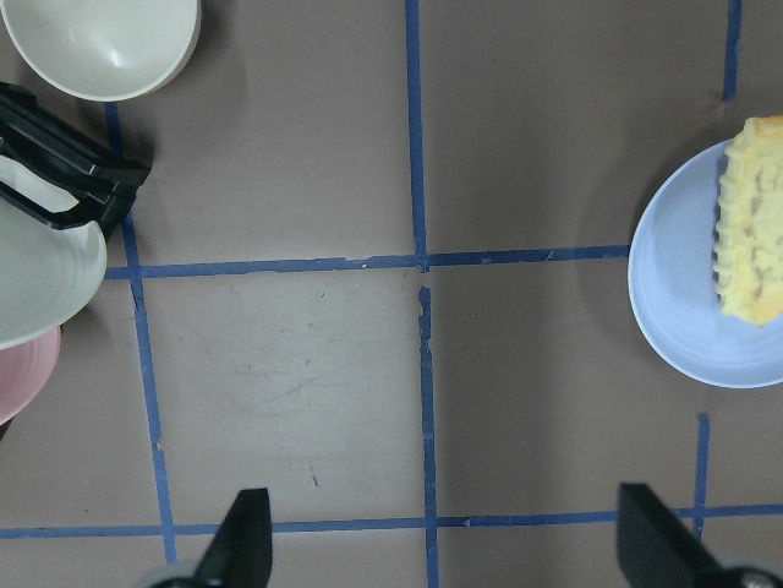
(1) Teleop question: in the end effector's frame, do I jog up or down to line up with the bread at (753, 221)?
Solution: up
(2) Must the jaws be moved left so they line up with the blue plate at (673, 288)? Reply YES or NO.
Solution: NO
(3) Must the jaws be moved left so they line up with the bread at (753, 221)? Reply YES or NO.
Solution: NO
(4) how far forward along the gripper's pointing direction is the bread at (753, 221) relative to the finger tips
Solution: 28.0cm
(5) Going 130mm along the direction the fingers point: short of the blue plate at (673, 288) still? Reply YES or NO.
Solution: YES
